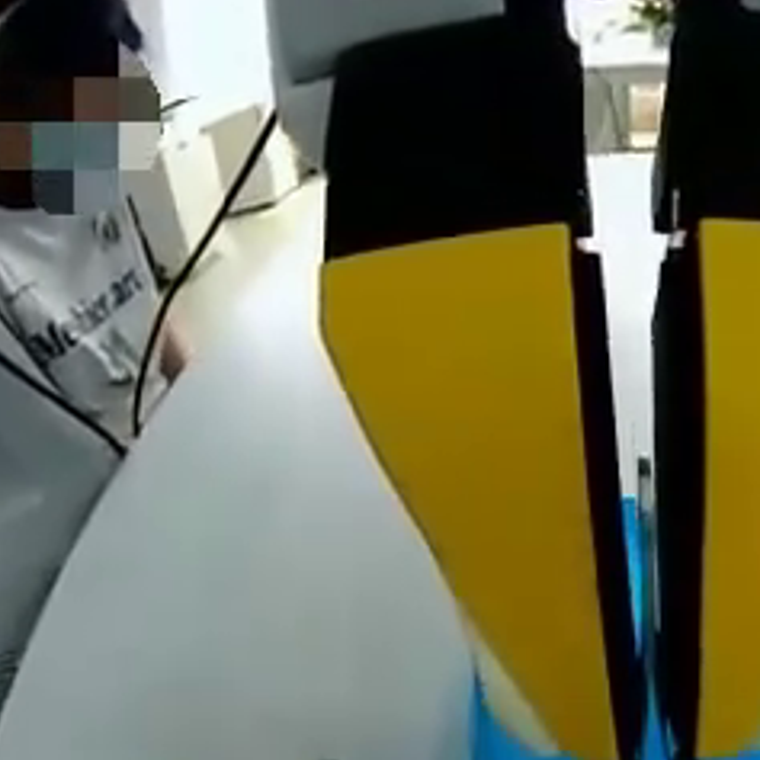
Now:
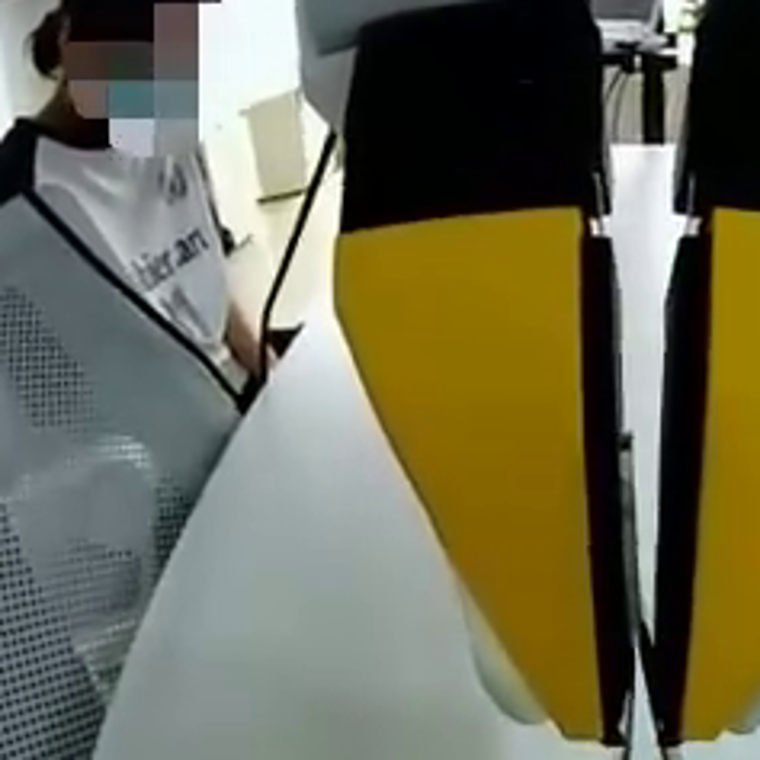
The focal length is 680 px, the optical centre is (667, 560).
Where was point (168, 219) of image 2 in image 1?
[103, 265]
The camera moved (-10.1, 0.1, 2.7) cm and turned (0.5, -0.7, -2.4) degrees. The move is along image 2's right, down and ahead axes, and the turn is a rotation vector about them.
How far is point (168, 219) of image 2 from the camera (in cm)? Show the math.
Same point in image 1: (103, 265)
Lens distortion: too large to triangulate
Depth ~ 56.4 cm
